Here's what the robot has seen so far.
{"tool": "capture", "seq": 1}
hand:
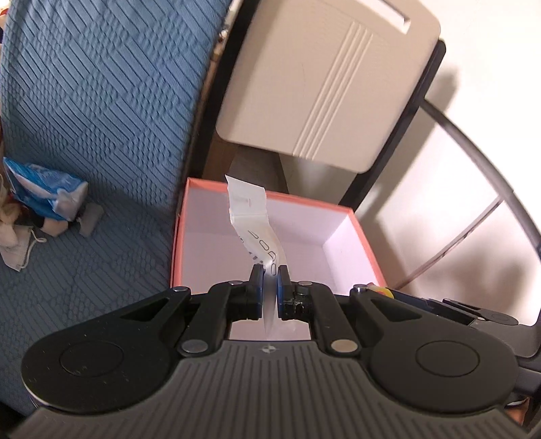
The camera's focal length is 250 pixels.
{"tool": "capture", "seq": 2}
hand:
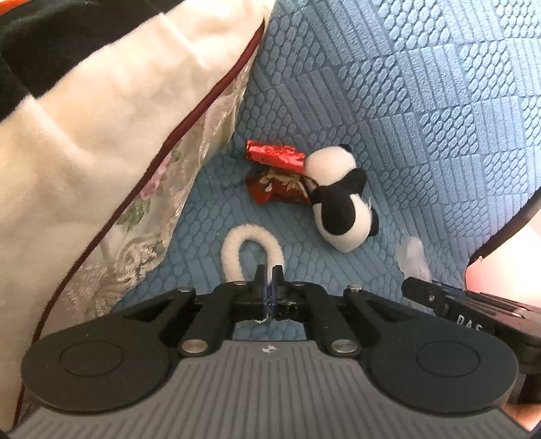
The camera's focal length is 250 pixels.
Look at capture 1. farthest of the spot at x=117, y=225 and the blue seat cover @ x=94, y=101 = the spot at x=117, y=225
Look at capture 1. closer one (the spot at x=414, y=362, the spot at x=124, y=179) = the spot at x=414, y=362
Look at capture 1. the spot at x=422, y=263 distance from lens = 44 cm
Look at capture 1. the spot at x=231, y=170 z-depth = 114 cm
